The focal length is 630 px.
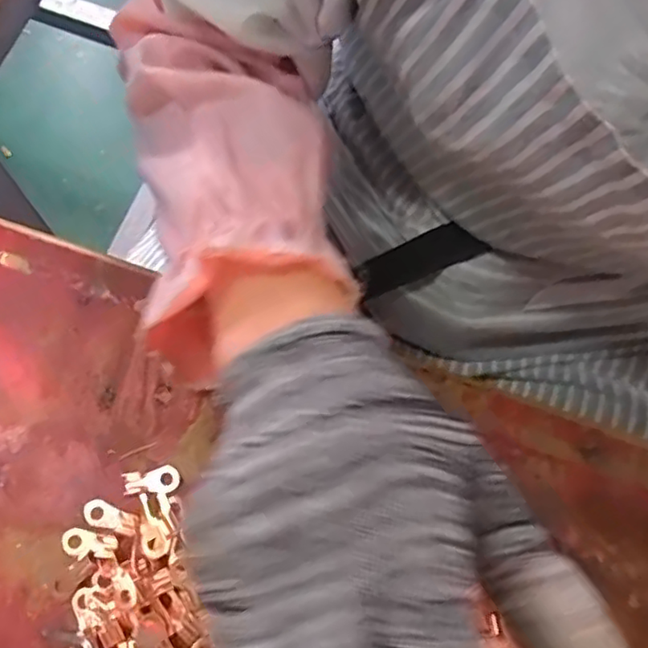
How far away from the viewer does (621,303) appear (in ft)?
1.395

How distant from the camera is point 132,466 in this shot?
284 mm

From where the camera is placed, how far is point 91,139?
45.75 inches

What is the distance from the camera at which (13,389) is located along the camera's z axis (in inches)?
11.36

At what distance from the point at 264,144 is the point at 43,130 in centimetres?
101.3

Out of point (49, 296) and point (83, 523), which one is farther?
point (49, 296)

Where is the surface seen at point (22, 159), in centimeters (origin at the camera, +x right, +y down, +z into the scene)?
(-55.1, -30.0, 108.3)

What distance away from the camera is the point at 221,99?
0.880 ft

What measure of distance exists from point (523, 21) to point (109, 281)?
0.207m

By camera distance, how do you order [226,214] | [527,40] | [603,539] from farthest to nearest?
[603,539] → [226,214] → [527,40]

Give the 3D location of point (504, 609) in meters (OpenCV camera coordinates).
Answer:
(0.040, 0.065, 0.153)

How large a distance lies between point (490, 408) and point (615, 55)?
0.155 meters

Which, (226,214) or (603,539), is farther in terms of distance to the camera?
(603,539)

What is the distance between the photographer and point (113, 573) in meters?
0.268

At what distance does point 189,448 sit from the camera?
0.291 m

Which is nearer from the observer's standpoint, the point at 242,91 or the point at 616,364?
the point at 242,91

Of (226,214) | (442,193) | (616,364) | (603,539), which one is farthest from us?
(616,364)

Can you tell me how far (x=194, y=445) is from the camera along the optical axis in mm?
291

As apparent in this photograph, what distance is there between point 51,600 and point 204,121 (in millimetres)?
222

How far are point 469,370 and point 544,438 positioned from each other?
0.161 metres

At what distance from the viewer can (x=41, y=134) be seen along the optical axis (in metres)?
1.099

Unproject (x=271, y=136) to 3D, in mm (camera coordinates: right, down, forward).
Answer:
(-23, -77, 262)

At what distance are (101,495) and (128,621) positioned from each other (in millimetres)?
55
